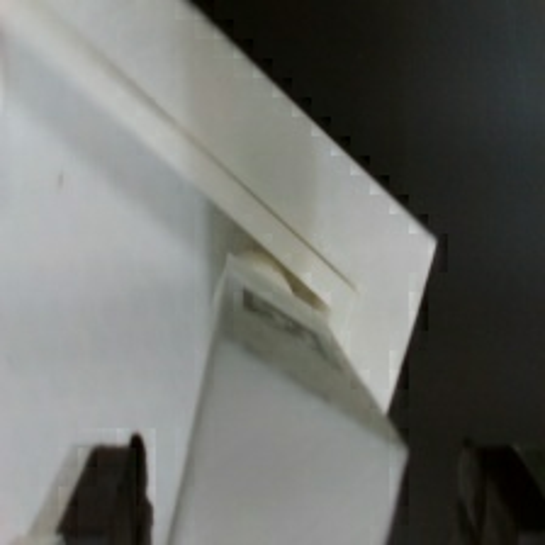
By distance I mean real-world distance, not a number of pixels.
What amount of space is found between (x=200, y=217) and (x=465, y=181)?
110 millimetres

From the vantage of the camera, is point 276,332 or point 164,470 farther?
point 164,470

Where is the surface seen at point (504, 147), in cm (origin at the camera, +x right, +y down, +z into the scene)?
(9.6, -2.9, 16.2)

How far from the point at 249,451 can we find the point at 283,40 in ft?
0.360

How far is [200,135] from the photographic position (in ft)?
0.402

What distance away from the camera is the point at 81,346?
14.8 centimetres

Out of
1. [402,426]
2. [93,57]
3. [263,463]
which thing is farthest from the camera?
[402,426]

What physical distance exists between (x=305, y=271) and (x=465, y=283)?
0.260 feet

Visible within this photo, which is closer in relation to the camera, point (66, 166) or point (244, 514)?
point (244, 514)

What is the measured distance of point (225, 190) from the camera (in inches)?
4.90

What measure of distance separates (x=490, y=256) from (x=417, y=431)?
2.07 inches

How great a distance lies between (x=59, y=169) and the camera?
14.1 centimetres

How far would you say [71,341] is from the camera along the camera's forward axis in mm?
147

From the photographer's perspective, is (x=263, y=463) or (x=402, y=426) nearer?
(x=263, y=463)

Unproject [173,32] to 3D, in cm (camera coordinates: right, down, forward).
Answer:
(-3.2, -4.1, 11.9)

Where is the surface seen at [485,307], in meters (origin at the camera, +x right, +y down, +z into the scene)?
(0.090, 0.010, 0.167)

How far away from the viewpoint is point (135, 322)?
0.149 metres

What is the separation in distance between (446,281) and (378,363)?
4.9 centimetres

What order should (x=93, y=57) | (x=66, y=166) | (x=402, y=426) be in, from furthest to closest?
(x=402, y=426) → (x=66, y=166) → (x=93, y=57)

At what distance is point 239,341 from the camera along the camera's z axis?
6.1 centimetres

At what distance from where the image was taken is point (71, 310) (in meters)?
0.146

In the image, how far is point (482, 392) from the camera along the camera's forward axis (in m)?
0.170

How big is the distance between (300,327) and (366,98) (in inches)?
3.13
